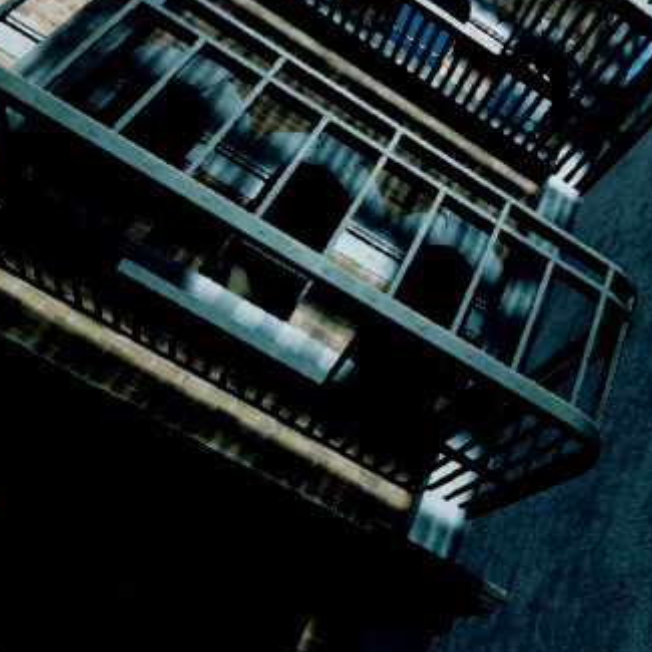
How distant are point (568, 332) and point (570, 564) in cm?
353

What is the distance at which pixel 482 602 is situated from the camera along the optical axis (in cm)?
290

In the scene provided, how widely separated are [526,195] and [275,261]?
1987 mm

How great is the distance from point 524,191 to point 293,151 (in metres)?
1.73

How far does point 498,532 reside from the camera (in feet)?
20.9

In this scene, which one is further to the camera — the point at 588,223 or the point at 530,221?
the point at 588,223

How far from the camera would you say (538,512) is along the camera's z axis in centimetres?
578

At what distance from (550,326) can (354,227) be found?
516cm

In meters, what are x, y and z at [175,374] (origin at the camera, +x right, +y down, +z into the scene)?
(-0.76, 0.26, 3.39)

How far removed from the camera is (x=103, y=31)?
2.42 m

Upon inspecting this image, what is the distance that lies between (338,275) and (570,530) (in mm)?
3971

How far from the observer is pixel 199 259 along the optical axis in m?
3.73

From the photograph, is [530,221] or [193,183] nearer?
[193,183]

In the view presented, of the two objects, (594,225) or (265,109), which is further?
(594,225)

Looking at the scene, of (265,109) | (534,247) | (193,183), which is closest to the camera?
(193,183)

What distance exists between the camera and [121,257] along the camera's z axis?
2795 millimetres

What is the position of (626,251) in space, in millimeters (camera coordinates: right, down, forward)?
(3532, -855, 7309)

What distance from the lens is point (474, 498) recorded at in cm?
312

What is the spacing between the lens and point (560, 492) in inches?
220

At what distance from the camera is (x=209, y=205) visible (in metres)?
2.21

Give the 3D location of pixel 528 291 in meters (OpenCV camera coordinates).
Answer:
(1.32, -0.21, 4.10)

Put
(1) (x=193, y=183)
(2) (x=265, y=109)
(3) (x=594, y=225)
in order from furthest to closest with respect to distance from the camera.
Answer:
(3) (x=594, y=225) > (2) (x=265, y=109) > (1) (x=193, y=183)

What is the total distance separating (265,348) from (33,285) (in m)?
1.35
